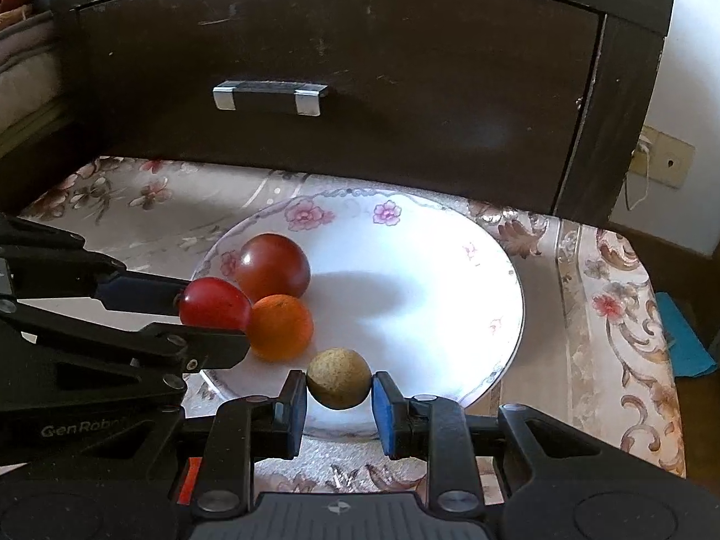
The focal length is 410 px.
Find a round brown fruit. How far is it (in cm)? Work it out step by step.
Pixel: (337, 376)
Edge pixels: (339, 348), (339, 409)
Span in the image = 409 - 348 = 61 px
Physical span ≈ 2.2 cm
Depth = focal length * physical span / span in the image = 410 * 2.2 / 61 = 14.8 cm
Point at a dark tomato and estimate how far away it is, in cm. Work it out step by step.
Pixel: (273, 264)
Edge pixels: (235, 270), (308, 262)
Span in the image = sqrt((308 - 235)^2 + (270 - 262)^2) = 73 px
Physical span ≈ 4.2 cm
Depth = focal length * physical span / span in the image = 410 * 4.2 / 73 = 23.6 cm
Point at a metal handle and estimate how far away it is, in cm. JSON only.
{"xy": [285, 98], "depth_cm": 27.8}
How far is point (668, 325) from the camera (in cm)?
58.6
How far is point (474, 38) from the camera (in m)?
0.224
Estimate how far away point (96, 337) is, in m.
0.106
